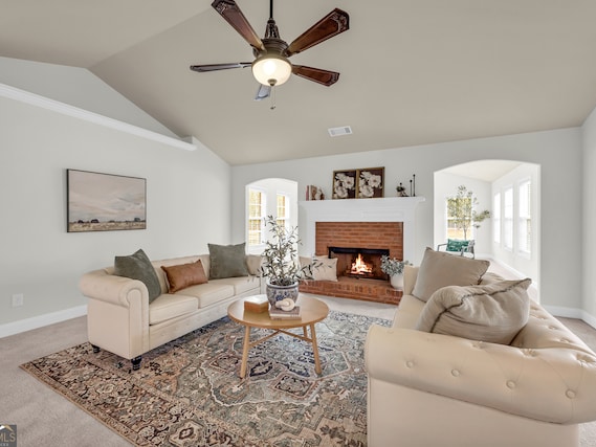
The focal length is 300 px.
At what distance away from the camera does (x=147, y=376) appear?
2.25m

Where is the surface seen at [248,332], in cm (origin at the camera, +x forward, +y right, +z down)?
(236, -40, 87)

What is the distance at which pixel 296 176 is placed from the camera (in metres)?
5.59

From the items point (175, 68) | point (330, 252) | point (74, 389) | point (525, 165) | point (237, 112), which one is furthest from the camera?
point (525, 165)

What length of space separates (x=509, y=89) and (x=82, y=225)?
17.3 feet

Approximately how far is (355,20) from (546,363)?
2981 mm

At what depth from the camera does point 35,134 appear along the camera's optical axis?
320 centimetres

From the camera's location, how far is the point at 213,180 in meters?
5.72

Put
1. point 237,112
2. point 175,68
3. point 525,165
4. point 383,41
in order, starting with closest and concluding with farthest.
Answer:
point 383,41
point 175,68
point 237,112
point 525,165

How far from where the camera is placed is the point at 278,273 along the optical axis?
107 inches

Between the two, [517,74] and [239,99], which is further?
[239,99]

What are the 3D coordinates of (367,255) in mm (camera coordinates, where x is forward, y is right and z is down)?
(5138, 1172, 556)

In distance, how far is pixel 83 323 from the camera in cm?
338

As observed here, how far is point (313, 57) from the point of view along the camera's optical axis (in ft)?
10.6

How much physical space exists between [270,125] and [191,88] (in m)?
1.24

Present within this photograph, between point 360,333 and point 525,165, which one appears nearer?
point 360,333

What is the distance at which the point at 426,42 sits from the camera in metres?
2.93

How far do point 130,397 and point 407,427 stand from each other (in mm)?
1780

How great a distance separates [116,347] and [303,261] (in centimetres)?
291

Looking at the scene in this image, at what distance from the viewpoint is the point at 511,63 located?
303 cm

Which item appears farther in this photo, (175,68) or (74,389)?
(175,68)

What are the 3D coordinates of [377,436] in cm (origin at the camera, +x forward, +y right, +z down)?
(140, 37, 99)

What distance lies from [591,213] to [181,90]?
529 centimetres
